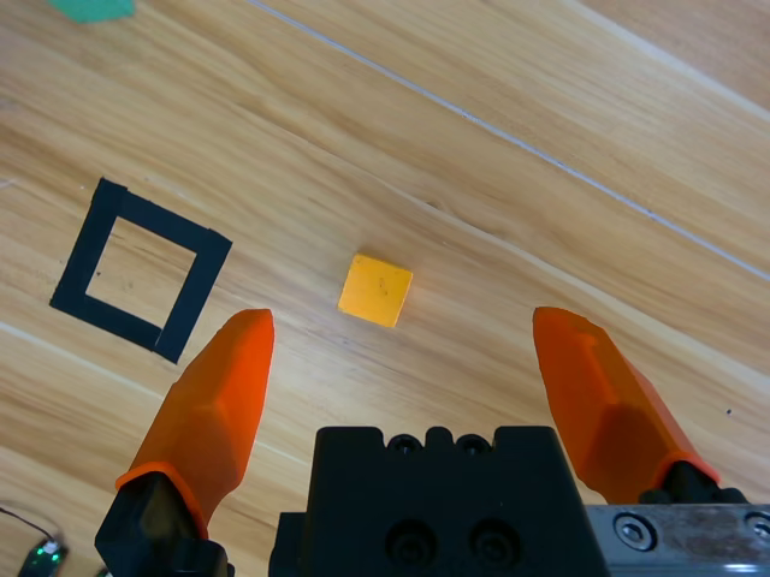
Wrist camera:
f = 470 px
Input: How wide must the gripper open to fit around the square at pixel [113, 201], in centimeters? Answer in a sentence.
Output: Side to side, the width of the square at pixel [113, 201] is about 10.1 cm.
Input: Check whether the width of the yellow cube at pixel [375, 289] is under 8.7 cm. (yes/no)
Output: yes
